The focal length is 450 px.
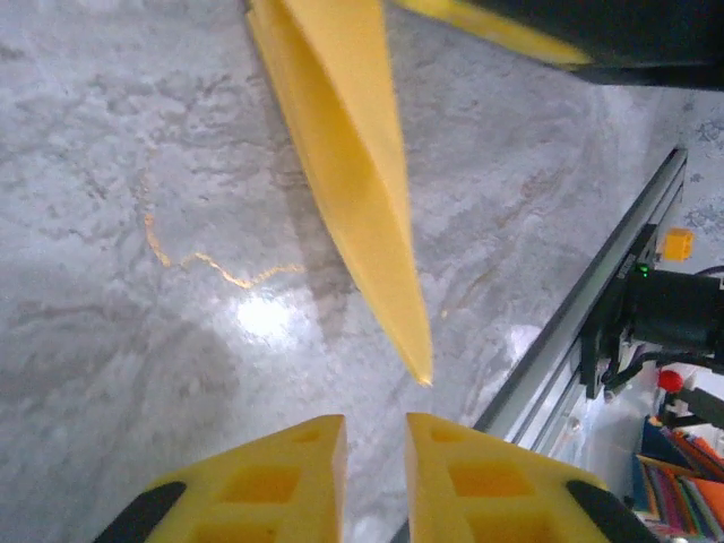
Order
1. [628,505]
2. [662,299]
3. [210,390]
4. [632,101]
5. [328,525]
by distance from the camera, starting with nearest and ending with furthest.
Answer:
[328,525]
[210,390]
[632,101]
[662,299]
[628,505]

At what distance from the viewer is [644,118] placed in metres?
0.35

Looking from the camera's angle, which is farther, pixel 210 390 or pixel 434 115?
pixel 434 115

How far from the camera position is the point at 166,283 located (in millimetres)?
80

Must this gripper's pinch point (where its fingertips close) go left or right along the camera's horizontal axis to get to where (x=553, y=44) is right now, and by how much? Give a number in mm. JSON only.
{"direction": "right", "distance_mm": 31}

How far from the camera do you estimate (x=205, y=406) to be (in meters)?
0.09

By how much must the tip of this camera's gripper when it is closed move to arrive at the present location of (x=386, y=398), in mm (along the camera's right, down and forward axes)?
(5, 5, 47)

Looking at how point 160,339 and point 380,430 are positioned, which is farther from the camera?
point 380,430

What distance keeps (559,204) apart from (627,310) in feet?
0.58

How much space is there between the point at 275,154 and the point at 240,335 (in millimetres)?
39

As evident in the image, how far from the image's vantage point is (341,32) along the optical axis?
0.09 meters

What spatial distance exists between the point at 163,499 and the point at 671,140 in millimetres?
563

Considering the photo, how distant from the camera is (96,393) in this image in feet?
0.24

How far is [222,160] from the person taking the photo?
0.278 feet

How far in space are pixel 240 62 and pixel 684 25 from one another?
7.8 centimetres

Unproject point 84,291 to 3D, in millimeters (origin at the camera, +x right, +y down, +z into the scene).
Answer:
(-45, 3, 70)

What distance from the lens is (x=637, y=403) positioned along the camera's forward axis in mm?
569

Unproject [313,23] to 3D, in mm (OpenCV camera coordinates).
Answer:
(-11, -49, 86)

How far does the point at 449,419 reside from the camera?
175 millimetres

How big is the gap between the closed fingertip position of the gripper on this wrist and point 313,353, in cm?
2.8

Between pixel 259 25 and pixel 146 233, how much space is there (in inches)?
1.78

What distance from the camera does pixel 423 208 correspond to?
139 millimetres

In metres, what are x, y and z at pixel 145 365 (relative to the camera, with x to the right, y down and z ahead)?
(-0.040, 0.017, 0.080)

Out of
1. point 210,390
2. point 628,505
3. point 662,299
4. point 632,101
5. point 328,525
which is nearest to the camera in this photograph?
point 328,525

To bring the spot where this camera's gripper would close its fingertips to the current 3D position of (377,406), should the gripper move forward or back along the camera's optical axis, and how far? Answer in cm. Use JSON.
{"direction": "forward", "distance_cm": 4.4}

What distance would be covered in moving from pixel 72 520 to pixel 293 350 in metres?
0.05
